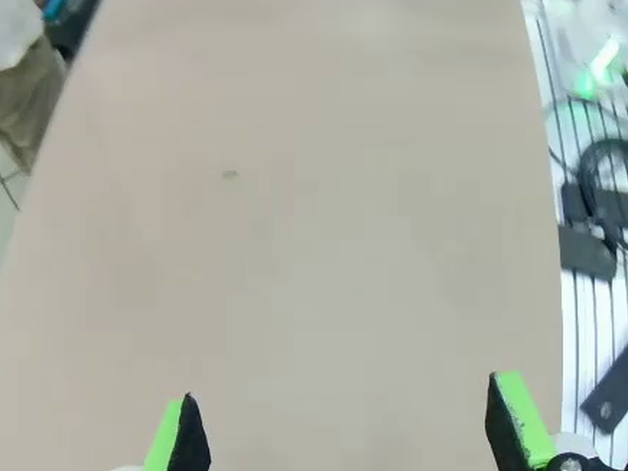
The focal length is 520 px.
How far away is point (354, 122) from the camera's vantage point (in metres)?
0.575

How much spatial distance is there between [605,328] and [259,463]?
0.496 meters

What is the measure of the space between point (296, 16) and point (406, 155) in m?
0.246

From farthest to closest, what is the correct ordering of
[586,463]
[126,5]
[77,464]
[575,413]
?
[126,5] > [575,413] > [77,464] > [586,463]

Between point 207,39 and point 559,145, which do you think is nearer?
point 207,39

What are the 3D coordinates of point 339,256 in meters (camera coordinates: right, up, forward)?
(0.026, -0.021, 0.515)

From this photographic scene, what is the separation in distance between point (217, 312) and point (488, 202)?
11.96 inches

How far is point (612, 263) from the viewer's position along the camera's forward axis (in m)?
0.653

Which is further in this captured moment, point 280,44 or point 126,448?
point 280,44

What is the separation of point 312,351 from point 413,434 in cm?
12.2

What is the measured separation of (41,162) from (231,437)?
0.384 metres

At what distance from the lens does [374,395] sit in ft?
1.515

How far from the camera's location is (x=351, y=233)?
52.4 cm

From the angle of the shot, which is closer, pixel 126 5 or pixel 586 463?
pixel 586 463

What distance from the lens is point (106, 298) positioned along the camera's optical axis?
0.495 meters

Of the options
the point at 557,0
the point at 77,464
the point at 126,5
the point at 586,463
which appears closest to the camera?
the point at 586,463

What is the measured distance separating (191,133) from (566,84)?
24.40 inches

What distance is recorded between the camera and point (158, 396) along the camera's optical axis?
45.8 cm

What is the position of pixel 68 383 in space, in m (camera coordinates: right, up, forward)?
(-0.240, -0.145, 0.460)

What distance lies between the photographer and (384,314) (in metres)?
0.492

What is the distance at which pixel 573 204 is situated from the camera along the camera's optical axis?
0.692 metres

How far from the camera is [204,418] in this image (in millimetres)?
451

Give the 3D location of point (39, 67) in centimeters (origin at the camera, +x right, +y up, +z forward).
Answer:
(-53.8, 33.6, 89.8)
